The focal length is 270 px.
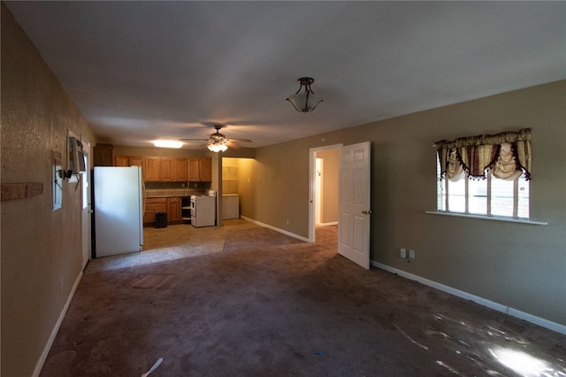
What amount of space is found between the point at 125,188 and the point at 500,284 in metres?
5.80

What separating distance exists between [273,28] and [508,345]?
125 inches

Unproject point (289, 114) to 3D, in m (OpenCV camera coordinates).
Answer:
(0.09, -1.06, 3.90)

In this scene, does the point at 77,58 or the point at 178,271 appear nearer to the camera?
the point at 77,58

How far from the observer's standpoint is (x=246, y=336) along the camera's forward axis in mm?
2461

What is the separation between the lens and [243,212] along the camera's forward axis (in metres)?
9.16

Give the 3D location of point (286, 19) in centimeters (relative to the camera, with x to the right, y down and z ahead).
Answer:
(2, -101, 162)

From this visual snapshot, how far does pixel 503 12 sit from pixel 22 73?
117 inches

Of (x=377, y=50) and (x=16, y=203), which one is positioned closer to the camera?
(x=16, y=203)

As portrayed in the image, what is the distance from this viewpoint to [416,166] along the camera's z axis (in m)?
3.80

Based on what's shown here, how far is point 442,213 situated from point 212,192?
6.19m

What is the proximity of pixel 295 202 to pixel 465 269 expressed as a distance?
3.69 metres

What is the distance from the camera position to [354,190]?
180 inches

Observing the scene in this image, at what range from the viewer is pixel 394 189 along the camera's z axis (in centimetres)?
410

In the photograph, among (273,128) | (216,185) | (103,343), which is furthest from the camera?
(216,185)

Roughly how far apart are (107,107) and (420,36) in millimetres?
3675

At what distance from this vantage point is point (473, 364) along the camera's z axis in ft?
6.92

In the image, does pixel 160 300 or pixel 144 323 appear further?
pixel 160 300

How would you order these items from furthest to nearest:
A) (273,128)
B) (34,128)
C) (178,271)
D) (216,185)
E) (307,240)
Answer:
(216,185) > (307,240) > (273,128) > (178,271) > (34,128)

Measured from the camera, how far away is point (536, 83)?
267cm

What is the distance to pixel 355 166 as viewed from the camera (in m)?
4.54

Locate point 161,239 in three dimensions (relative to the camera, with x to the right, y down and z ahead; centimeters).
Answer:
(-280, 117, 627)

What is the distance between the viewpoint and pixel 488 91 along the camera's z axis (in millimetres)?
2914
